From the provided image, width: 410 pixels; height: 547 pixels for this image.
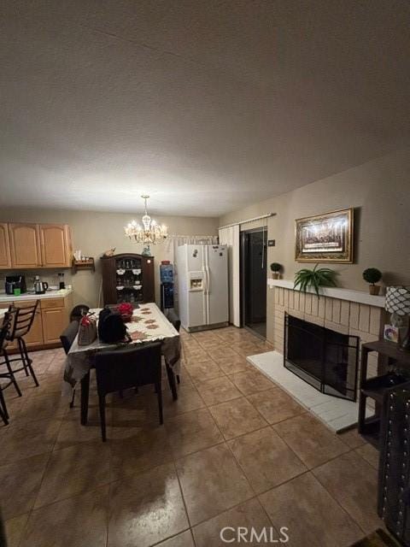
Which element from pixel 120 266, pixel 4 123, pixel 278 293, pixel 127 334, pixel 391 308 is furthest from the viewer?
pixel 120 266

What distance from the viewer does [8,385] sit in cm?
259

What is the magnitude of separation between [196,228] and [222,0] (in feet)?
14.3

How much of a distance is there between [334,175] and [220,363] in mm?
2767

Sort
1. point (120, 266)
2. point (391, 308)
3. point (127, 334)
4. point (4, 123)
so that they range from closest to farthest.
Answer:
point (4, 123), point (391, 308), point (127, 334), point (120, 266)

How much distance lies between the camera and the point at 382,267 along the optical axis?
2115mm

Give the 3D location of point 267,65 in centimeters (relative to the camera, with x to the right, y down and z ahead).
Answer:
(30, -99, 107)

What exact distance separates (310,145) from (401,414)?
1931mm

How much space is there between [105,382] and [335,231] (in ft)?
9.01

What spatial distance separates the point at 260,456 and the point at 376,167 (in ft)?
8.90

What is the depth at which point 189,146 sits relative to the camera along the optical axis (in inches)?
72.6

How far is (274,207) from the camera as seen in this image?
3.48m

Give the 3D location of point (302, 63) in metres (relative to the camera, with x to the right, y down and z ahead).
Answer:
(0.46, -0.99, 1.06)

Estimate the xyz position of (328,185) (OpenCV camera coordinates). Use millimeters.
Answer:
(1430, -1015, 2600)

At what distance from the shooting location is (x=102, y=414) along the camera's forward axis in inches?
73.2

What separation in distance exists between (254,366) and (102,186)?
307 centimetres

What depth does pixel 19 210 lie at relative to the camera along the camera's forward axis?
3951mm

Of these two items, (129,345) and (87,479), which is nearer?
(87,479)

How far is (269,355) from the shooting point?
3.34 metres

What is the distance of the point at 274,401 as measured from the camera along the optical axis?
2.38 m

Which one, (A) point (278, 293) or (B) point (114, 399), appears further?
(A) point (278, 293)

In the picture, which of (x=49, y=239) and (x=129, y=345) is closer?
(x=129, y=345)

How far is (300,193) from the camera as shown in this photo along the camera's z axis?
9.84ft
